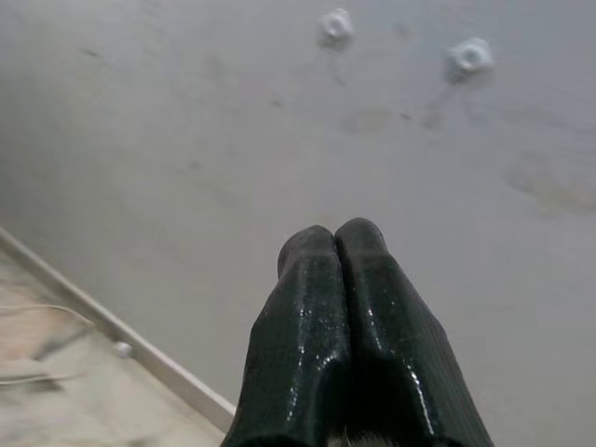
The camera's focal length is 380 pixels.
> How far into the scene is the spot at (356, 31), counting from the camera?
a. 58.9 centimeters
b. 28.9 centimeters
a
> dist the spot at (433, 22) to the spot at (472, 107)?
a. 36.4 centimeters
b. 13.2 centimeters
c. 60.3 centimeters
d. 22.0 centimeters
b
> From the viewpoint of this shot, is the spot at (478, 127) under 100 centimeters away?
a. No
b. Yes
b
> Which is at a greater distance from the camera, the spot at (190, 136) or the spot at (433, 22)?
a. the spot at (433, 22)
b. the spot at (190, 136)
b
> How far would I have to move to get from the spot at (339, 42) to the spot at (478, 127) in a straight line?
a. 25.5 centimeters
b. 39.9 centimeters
a
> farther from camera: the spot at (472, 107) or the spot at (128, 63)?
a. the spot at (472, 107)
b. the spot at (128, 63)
b
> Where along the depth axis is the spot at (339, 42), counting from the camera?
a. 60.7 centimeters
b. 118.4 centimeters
a
